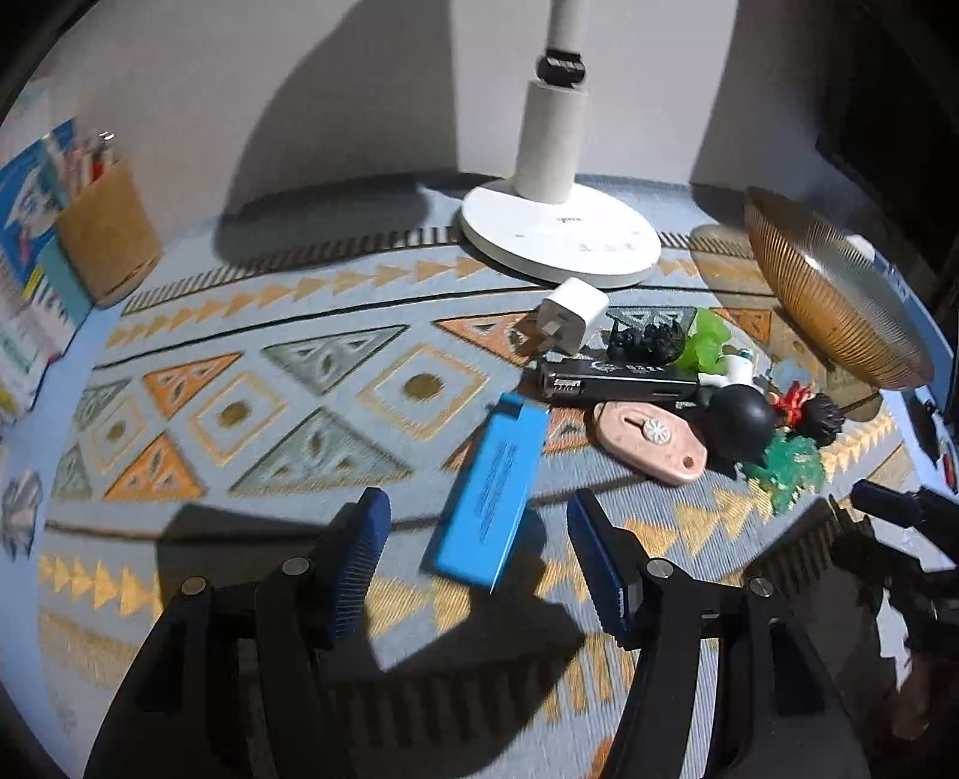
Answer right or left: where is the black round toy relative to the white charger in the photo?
right

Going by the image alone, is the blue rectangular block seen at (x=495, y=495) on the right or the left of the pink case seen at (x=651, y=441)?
left

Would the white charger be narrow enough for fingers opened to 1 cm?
No

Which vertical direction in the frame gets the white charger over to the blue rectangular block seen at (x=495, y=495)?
down

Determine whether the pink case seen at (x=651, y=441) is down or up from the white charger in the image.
down

